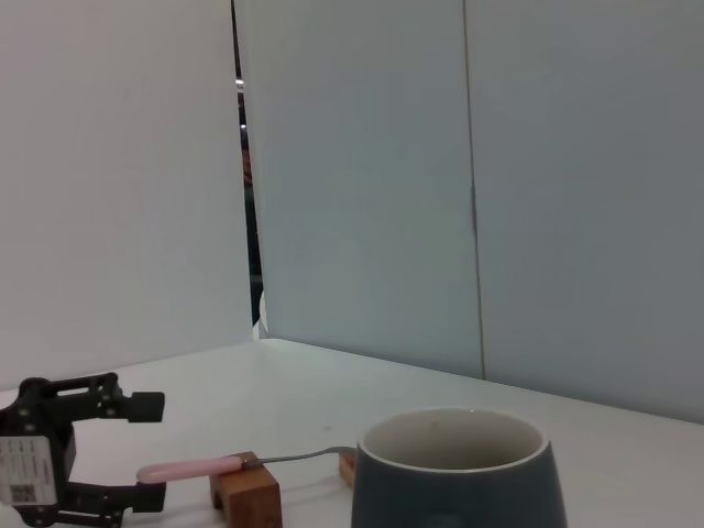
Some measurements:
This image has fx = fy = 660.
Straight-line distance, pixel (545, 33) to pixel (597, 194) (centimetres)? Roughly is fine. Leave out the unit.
16

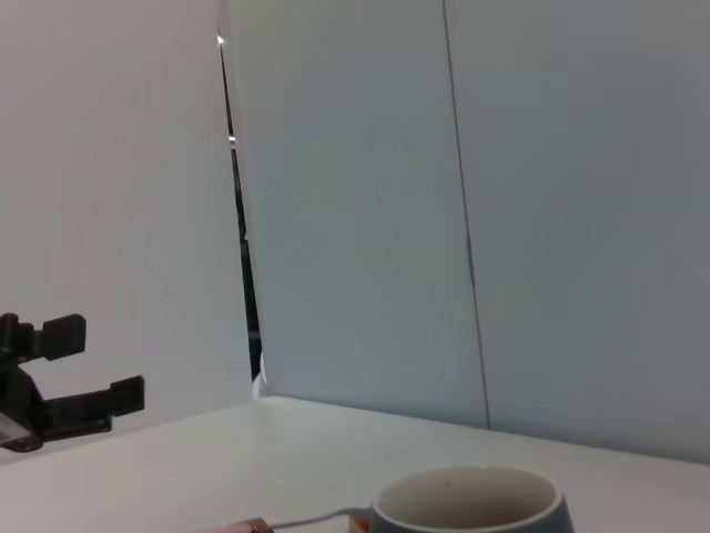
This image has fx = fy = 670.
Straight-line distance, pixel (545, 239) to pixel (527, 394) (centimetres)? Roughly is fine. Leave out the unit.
16

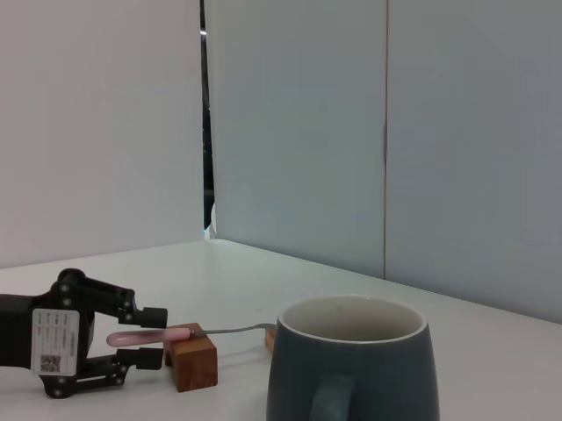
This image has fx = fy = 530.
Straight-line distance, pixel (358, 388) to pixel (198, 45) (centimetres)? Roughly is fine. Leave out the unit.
82

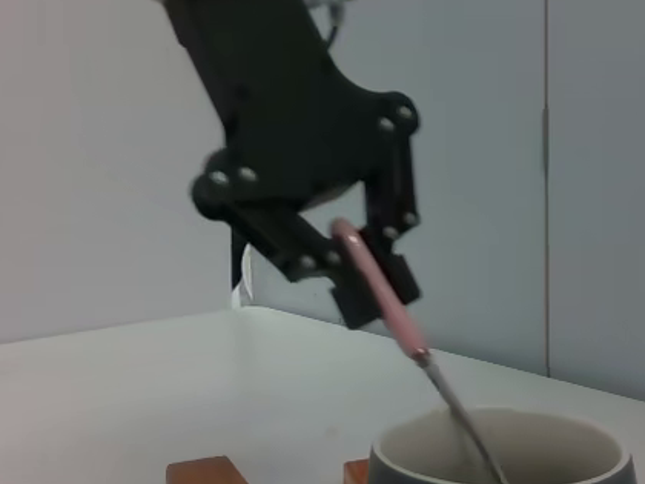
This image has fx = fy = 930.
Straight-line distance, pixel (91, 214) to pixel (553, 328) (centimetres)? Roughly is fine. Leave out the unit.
46

